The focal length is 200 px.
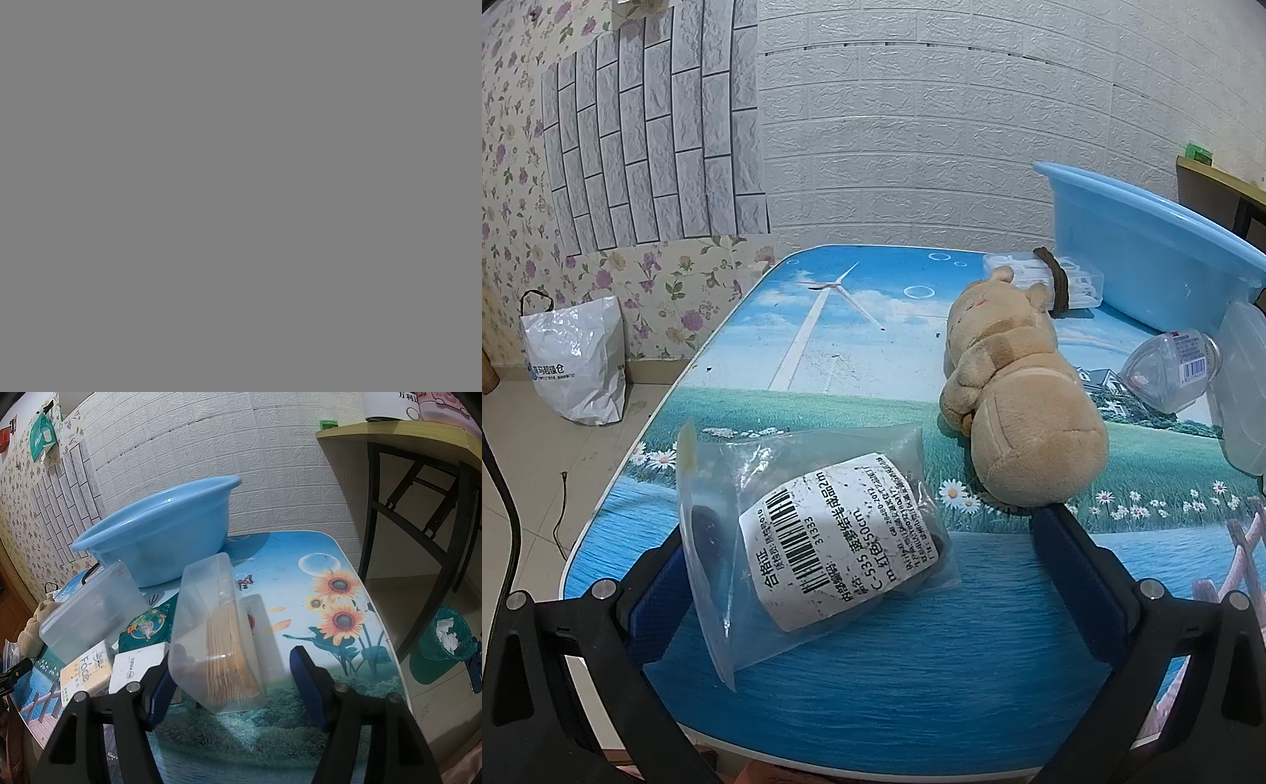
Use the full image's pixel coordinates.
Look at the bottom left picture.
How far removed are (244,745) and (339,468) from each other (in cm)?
78.6

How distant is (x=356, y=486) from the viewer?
0.579m

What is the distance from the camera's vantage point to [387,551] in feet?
2.380

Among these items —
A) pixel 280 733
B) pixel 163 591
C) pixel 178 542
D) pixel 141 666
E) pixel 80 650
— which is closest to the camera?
pixel 280 733

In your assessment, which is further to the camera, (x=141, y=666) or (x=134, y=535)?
(x=134, y=535)

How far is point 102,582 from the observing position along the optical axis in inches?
5.86

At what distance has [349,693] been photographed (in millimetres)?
65

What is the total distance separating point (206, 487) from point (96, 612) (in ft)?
0.890

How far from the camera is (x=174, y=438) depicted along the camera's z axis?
1.710ft

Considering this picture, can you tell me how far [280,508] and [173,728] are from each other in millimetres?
726

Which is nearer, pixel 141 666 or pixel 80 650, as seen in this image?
pixel 141 666

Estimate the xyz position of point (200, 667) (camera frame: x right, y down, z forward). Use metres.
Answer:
(-0.017, 0.033, 0.076)

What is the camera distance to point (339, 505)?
2.097ft

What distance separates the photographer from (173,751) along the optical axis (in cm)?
8.2

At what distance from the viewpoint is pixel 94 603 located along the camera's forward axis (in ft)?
0.472

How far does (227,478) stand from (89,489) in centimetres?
81.0

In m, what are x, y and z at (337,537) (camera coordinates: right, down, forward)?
(0.400, -0.213, 0.728)

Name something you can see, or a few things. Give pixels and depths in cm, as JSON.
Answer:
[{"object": "toothpick box", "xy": [219, 633], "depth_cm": 8.7}]
